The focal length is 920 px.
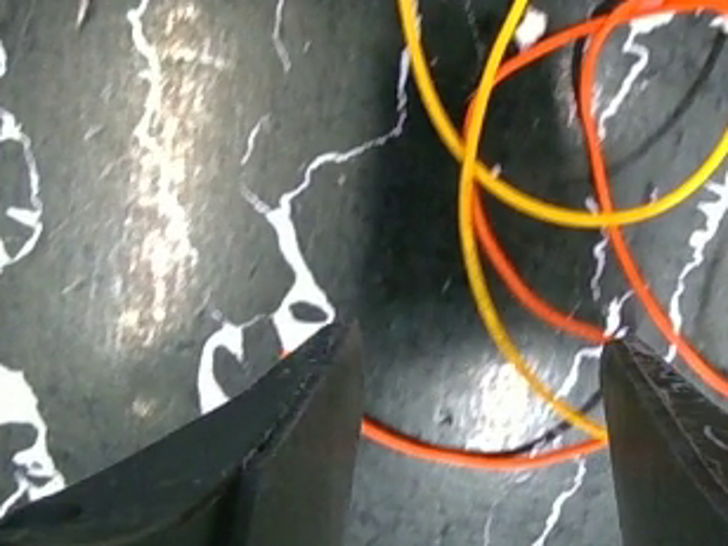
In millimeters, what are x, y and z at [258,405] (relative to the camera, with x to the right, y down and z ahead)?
(-12, 15, 111)

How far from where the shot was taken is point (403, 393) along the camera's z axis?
0.179m

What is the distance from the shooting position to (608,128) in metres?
0.162

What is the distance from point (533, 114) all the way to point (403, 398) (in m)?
0.060

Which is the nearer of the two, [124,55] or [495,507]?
[124,55]

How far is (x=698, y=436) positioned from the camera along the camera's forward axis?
0.332 ft

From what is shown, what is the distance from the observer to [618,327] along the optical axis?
0.567ft

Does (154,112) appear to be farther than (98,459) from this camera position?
No

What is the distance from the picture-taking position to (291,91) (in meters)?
0.163

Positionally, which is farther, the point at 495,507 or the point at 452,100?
the point at 495,507

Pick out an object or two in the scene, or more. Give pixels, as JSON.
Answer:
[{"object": "yellow cable", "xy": [410, 20]}]

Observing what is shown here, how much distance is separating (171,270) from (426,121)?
0.054 metres

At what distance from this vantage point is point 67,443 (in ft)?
0.611

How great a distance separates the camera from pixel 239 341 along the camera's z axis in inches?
7.01

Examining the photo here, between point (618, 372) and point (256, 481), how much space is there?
2.33 inches

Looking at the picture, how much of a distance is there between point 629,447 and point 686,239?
6.7 centimetres

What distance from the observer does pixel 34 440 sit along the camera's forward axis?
0.612 ft

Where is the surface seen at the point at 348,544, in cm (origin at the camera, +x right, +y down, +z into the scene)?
(-0.3, 5.5, 19.0)
